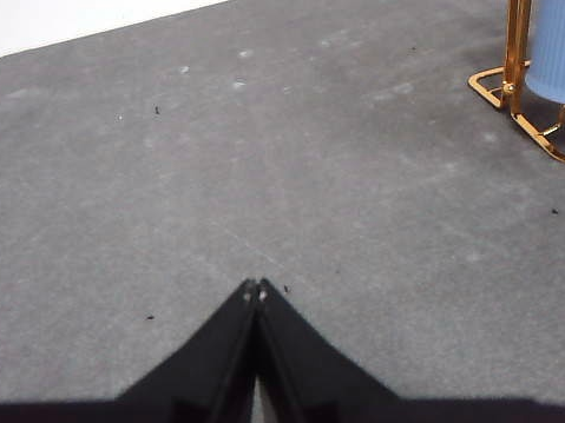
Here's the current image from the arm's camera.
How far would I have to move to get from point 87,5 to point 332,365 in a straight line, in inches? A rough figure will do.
~26 in
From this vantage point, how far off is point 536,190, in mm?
About 304 mm from the camera.
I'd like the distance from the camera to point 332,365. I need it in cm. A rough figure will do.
Its depth is about 9 cm.
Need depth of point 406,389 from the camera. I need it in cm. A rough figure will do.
Somewhere near 23 cm.
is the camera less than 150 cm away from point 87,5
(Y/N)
Y
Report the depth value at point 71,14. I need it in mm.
It's 645 mm away.
